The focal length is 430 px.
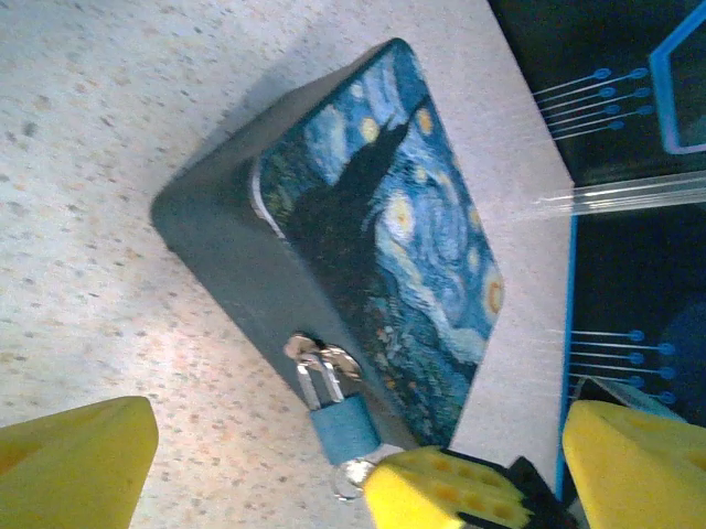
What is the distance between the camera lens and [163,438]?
0.18 metres

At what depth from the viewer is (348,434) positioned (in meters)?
0.17

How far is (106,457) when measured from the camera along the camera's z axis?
7.7 centimetres

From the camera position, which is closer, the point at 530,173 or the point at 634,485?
the point at 634,485

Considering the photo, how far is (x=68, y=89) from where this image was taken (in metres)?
0.16

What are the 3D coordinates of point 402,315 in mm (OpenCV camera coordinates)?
(22, 23, 189)

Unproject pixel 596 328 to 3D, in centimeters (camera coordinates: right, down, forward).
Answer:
(41.2, 11.0, 72.1)

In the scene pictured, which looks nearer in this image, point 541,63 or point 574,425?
point 574,425

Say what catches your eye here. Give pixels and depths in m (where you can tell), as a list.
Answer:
- small ring (353,475)
- padlock (339,423): 0.176 m
- swirl-painted tin (374,230): 0.177 m

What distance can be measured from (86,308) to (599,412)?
16.8cm

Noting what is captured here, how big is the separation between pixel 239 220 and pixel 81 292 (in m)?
0.07

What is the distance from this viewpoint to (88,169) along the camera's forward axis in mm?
163

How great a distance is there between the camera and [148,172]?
0.594 feet

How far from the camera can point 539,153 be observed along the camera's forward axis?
2.039 feet

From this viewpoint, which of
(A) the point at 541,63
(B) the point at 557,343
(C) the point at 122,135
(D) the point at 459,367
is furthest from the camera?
(B) the point at 557,343

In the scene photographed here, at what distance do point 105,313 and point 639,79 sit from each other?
0.68 m

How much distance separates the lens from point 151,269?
0.592ft

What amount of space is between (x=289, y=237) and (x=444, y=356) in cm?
11.3
